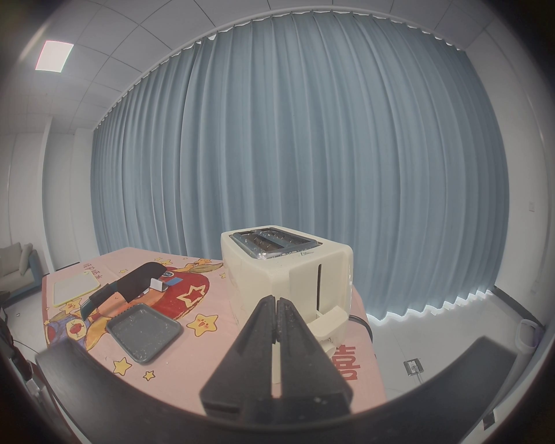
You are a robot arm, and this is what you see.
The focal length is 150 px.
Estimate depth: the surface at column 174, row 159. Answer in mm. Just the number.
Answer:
1050
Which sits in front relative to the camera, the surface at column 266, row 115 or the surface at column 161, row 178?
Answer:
surface at column 266, row 115
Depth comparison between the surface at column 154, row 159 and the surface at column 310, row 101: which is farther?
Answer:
surface at column 154, row 159
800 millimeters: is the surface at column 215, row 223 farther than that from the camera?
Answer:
Yes.
